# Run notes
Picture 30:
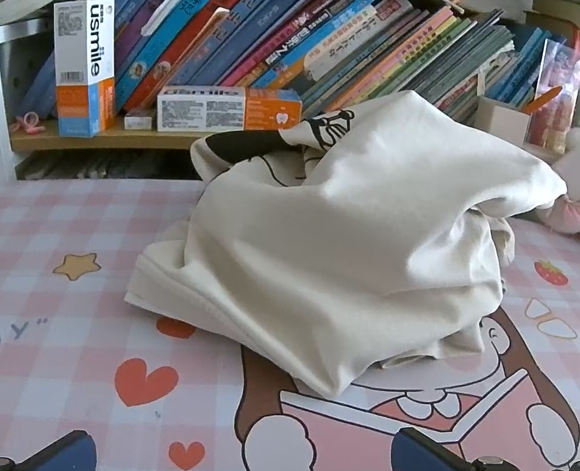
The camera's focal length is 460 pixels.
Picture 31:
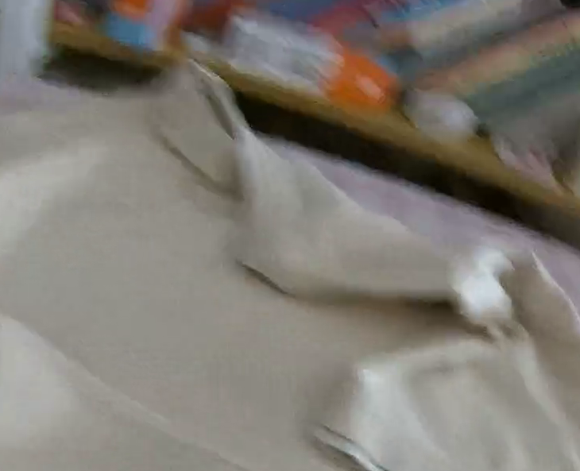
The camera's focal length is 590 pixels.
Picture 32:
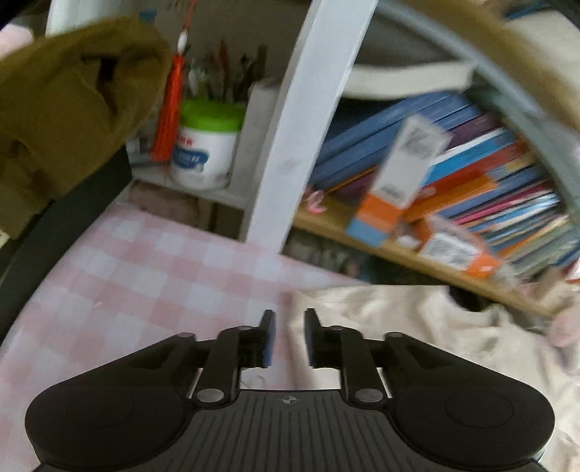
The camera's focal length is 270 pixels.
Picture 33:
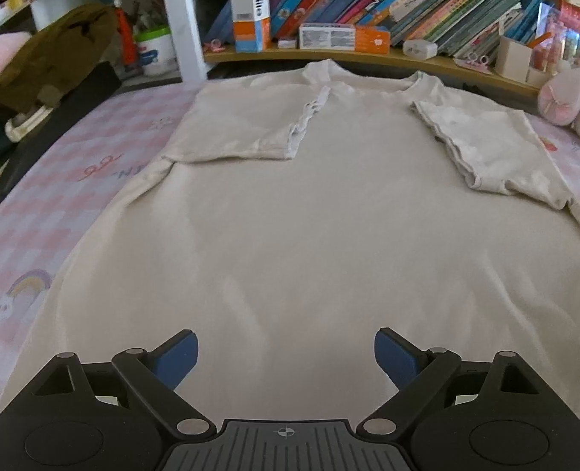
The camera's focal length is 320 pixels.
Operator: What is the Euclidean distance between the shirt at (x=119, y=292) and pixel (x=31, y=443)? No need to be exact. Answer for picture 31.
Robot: 10 centimeters
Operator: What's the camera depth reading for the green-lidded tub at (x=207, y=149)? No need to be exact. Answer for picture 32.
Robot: 28 centimeters
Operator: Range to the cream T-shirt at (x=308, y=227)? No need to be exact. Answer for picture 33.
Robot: 23 centimeters
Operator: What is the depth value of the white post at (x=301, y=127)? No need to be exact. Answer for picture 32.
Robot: 20 centimeters
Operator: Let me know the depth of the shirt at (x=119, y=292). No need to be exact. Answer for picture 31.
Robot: 30 centimeters
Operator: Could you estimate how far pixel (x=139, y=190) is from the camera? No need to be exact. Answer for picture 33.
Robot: 27 centimeters
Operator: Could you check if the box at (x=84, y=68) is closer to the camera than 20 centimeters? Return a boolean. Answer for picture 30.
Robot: false
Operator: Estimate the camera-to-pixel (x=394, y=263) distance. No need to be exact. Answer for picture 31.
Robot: 33 centimeters
